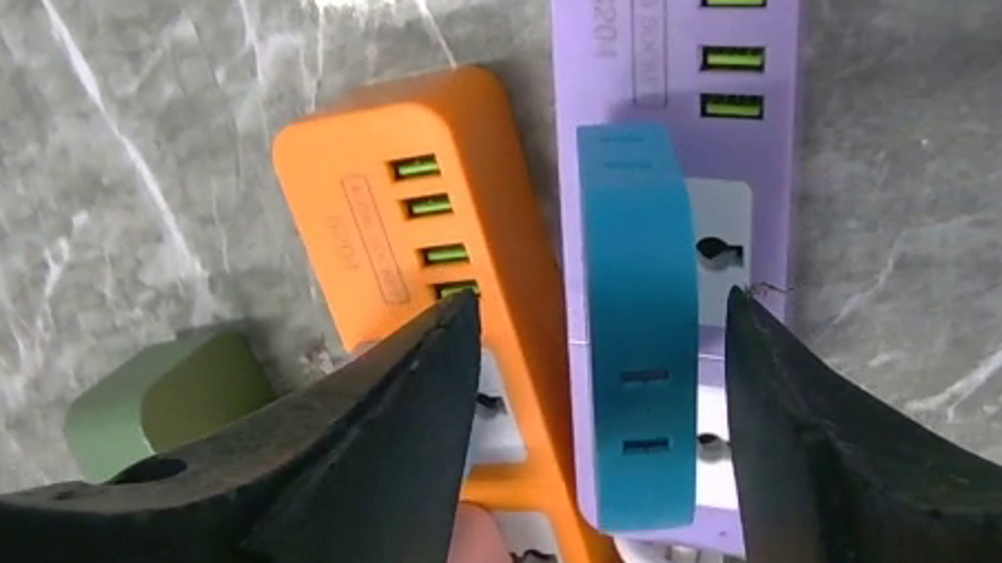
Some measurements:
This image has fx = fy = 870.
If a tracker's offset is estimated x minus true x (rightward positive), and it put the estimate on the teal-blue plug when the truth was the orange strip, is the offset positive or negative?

positive

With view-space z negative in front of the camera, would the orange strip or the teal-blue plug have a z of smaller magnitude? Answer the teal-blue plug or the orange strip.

the teal-blue plug

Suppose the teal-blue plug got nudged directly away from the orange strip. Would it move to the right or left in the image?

right

